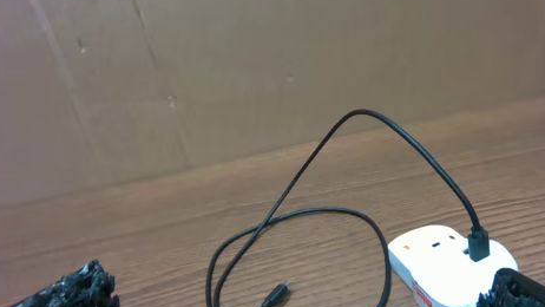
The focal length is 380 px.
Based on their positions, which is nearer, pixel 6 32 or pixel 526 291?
pixel 526 291

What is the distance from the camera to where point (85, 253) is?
1.645ft

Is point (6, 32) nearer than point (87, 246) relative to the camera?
No

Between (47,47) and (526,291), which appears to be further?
(47,47)

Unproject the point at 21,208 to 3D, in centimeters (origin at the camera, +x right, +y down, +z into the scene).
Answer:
(-41.7, 9.1, 67.6)

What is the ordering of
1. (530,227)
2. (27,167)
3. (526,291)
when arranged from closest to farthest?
(526,291)
(530,227)
(27,167)

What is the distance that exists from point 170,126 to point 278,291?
15.04 inches

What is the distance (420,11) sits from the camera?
557 mm

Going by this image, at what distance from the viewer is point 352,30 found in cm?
57.0

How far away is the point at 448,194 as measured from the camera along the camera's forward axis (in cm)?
42.1

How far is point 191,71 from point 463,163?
41.4 cm

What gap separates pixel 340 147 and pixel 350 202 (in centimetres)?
16.0

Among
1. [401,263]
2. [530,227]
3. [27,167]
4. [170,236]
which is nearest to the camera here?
[401,263]

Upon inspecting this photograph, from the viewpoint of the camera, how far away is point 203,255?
43.4 cm

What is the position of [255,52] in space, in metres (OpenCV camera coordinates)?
(-0.025, -0.154, 0.587)

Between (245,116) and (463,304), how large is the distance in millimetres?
452

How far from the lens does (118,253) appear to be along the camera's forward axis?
0.482 m

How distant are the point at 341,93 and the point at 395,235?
0.955 feet

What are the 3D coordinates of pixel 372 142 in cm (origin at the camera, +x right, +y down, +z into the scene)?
(15.6, -1.8, 58.6)

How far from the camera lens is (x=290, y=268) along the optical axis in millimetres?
379

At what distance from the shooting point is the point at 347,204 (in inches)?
17.88

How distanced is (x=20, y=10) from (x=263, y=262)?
1.647 ft

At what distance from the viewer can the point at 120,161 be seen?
664 mm
